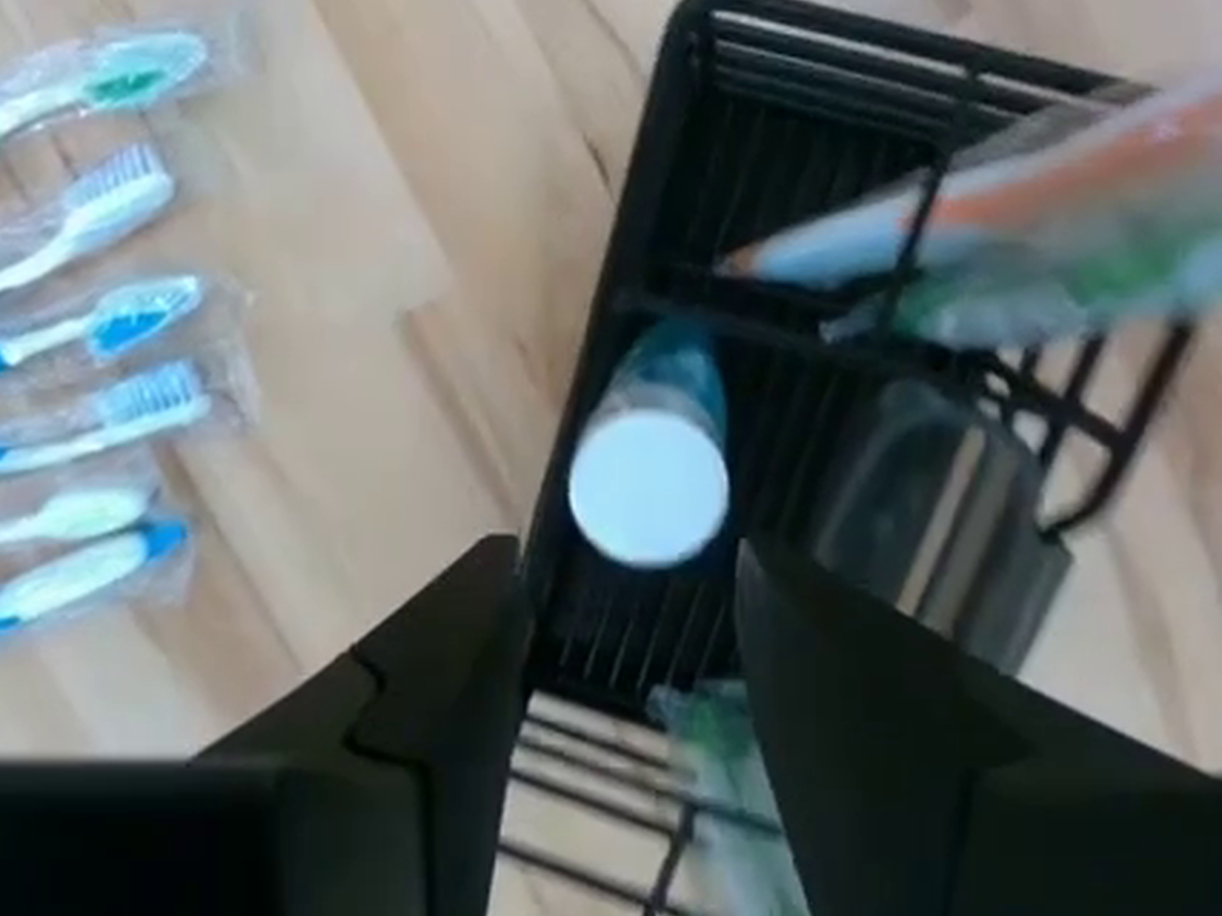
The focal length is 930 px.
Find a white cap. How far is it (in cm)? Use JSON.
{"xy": [648, 482], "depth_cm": 13.1}
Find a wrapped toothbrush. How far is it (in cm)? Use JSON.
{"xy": [1071, 218], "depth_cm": 11.0}
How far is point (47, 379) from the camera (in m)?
0.262
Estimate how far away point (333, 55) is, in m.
0.228
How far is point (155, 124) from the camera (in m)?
0.241
